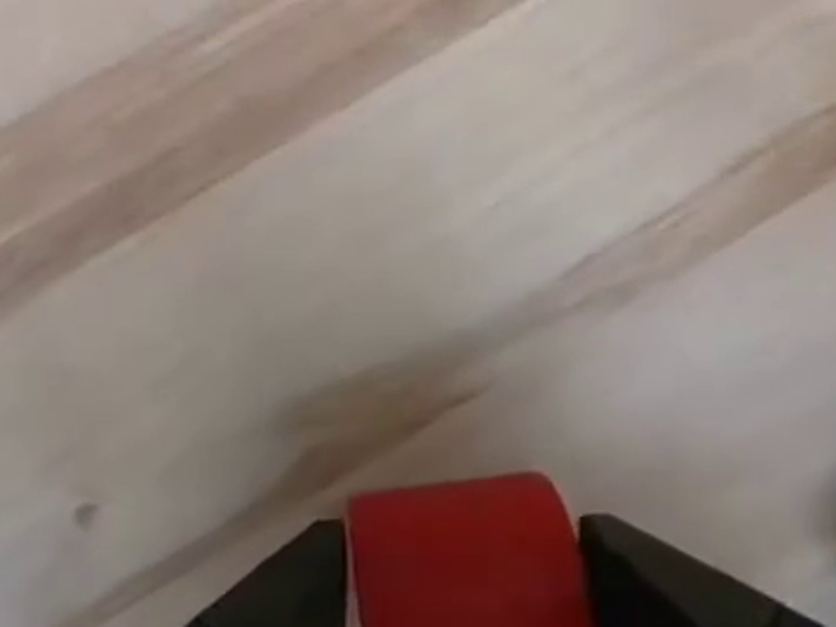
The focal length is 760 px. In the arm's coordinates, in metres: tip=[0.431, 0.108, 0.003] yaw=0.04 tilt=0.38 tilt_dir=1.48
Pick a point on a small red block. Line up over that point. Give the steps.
Small red block: pixel (470, 609)
Where the gripper would land: (455, 549)
Error right in the picture ≈ 0.000 m
Error up in the picture ≈ -0.004 m
Picture right, in the arm's axes = (cos(yaw), sin(yaw)) = (cos(0.04), sin(0.04)) = (0.999, 0.040)
Picture up, in the arm's axes = (-sin(yaw), cos(yaw)) = (-0.040, 0.999)
Move = error right × picture right + error up × picture up = 0.000 × (0.999, 0.040) + (-0.004) × (-0.040, 0.999) = (0.000, -0.004) m
Goal = tip + move = (0.431, 0.108) + (0.000, -0.004) = (0.431, 0.104) m
Length of the move = √(0.000² + (-0.004)²) = 0.004 m
Lined up before the move (within 0.02 m)? 0.004 < 0.02, so yes
